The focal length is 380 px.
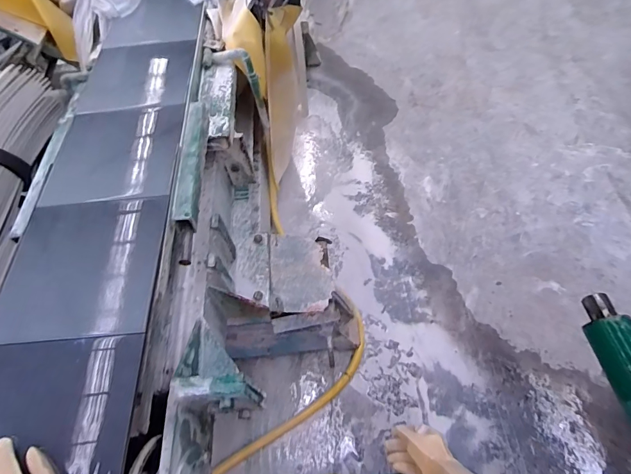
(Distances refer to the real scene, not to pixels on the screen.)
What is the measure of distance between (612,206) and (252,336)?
5.703 ft

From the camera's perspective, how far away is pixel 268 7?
44.58 inches

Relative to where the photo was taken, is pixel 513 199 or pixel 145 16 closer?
pixel 145 16

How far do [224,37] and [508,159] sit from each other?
4.713 feet

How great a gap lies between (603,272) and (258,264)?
142.4cm

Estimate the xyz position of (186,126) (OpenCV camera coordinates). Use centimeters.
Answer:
(-32.8, -28.3, 94.8)

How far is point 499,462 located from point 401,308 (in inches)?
21.94

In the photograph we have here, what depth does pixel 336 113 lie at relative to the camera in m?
2.08

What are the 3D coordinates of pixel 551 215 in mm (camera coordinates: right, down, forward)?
(1066, -100, 1704)

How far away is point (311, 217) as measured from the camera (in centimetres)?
172.6

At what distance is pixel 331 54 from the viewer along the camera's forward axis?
7.599ft

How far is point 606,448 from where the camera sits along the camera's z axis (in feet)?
4.16

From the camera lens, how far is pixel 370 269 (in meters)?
1.57

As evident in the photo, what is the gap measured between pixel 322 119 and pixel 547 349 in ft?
4.85

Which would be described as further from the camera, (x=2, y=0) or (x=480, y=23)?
(x=480, y=23)

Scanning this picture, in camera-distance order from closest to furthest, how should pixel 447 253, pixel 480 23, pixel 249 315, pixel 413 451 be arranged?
pixel 413 451, pixel 249 315, pixel 447 253, pixel 480 23

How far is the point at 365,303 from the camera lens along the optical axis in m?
1.51

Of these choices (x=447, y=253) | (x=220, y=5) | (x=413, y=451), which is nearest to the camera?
(x=413, y=451)

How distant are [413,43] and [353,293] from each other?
1675mm

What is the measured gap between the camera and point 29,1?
1135 millimetres

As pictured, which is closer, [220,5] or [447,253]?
[220,5]

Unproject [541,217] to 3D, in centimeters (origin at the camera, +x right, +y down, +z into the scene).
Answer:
(101.8, -9.1, 170.2)

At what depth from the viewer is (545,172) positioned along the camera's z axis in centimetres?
181.2
